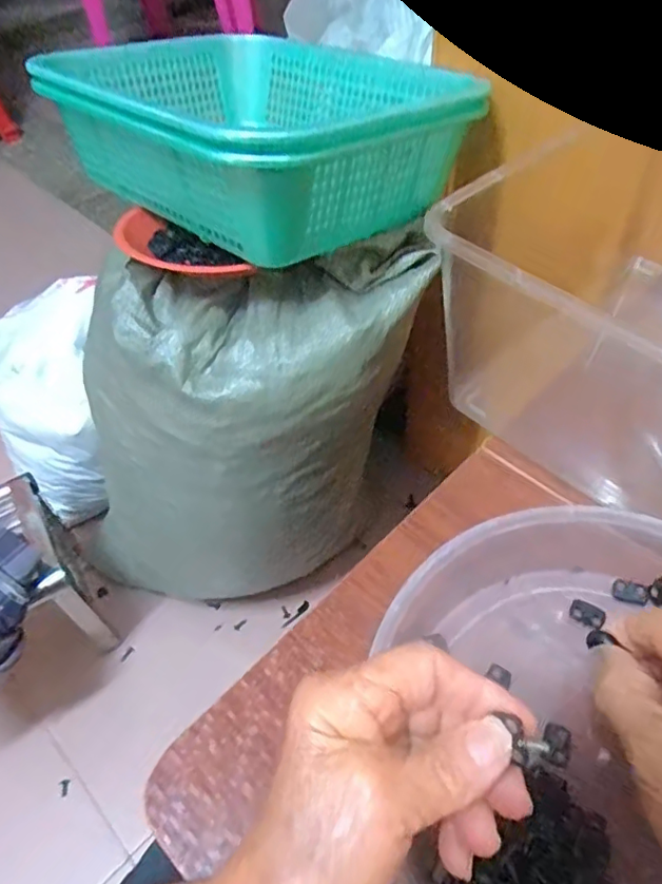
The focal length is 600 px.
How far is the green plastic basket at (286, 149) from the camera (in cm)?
56.7
